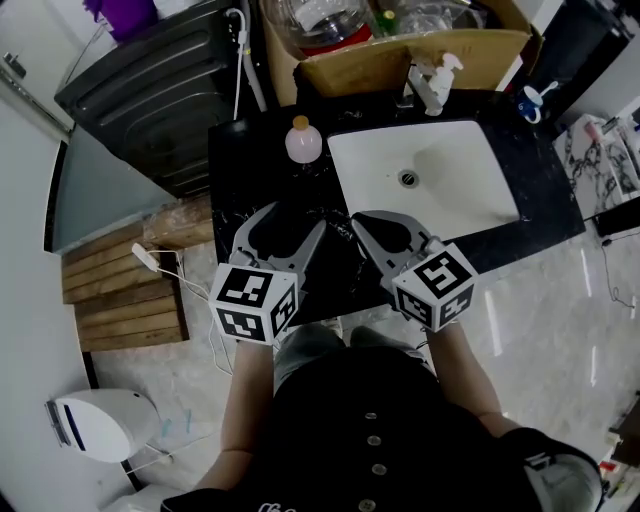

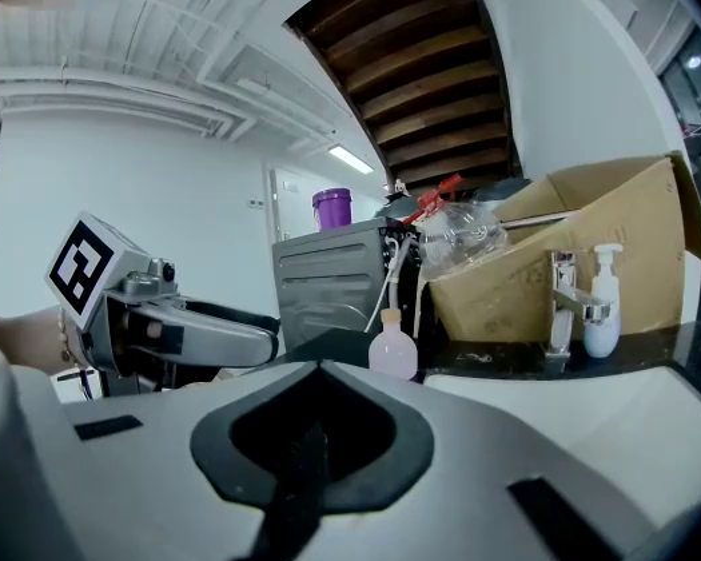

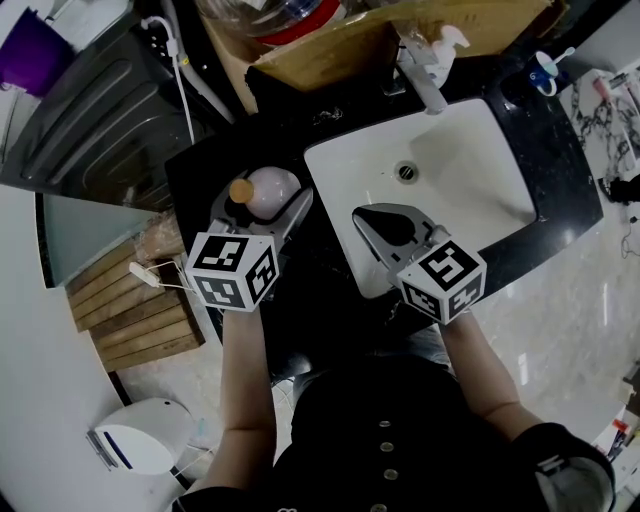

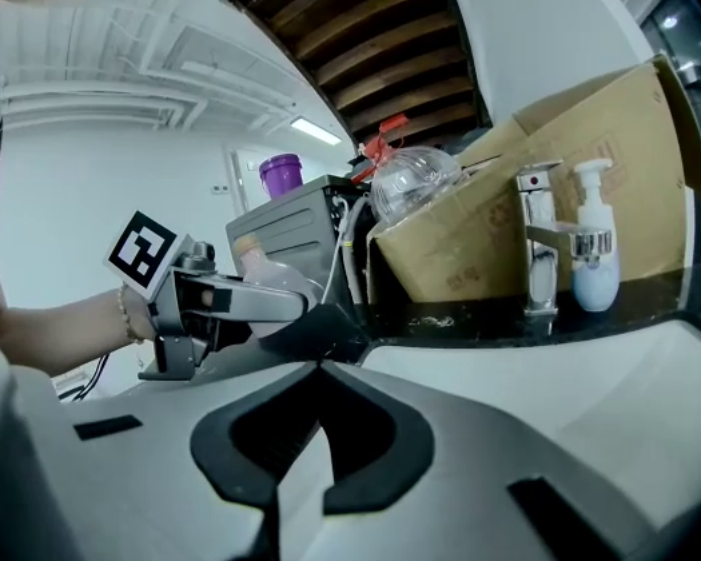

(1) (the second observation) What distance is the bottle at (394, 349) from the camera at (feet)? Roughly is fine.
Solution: 1 ft
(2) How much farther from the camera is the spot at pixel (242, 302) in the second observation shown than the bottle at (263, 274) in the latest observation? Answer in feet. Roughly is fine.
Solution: 6 ft
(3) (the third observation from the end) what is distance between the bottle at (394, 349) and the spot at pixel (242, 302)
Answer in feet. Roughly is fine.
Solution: 7 ft
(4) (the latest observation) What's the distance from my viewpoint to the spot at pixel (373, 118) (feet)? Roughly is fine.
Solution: 5 ft
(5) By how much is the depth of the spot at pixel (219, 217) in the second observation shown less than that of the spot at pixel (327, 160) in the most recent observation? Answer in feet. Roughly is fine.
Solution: 6 ft
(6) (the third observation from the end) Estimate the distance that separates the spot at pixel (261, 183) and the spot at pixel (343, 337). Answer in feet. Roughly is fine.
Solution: 8 ft
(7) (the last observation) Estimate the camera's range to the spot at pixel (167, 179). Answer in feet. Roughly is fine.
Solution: 4 ft
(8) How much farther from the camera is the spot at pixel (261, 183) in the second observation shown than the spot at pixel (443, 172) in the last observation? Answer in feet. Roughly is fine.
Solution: 6 ft
